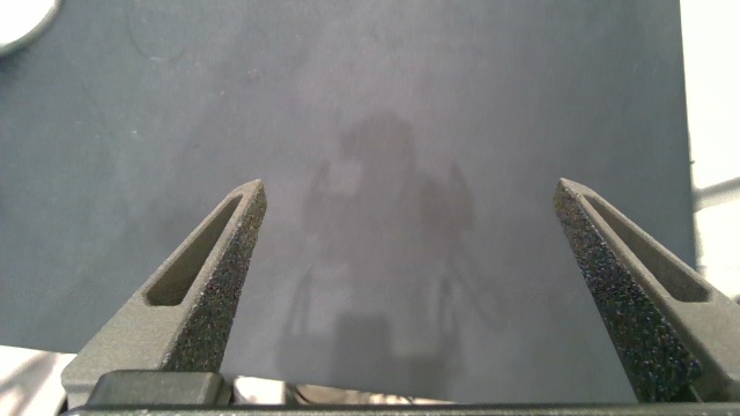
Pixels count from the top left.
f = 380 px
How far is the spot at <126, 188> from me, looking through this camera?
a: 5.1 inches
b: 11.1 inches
b
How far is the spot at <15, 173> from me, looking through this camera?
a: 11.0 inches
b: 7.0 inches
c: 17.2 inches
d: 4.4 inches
a
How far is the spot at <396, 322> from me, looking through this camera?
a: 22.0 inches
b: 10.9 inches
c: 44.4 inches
b
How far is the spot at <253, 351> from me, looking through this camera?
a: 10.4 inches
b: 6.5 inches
a
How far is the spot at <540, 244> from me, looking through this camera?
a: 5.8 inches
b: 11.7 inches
b
